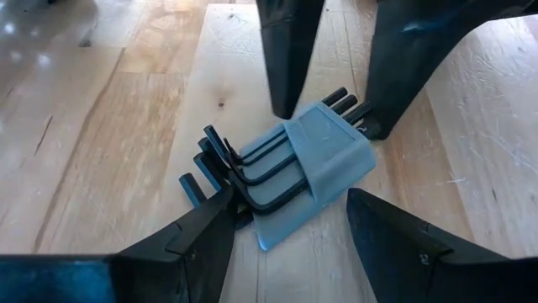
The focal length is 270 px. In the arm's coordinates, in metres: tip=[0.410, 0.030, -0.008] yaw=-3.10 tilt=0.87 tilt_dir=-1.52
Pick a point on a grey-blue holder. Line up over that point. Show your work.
Grey-blue holder: at (324, 156)
Where the gripper would land: (295, 201)
Gap right in the image ≈ 0.011 m
Gap up in the image ≈ 0.013 m
Image right, in the arm's axes = (cos(yaw), sin(yaw)) = (cos(-3.10), sin(-3.10)) = (-0.999, -0.042)
Image up, in the arm's axes = (-sin(yaw), cos(yaw)) = (0.042, -0.999)
Move = gap right × image right + gap up × image up = 0.011 × (-0.999, -0.042) + 0.013 × (0.042, -0.999) = (-0.010, -0.013) m
Goal = tip + move = (0.410, 0.030) + (-0.010, -0.013) = (0.400, 0.017) m
Distance to move = √((-0.010)² + (-0.013)²) = 0.016 m
Lined up before the move (within 0.02 m)? 0.016 < 0.02, so yes
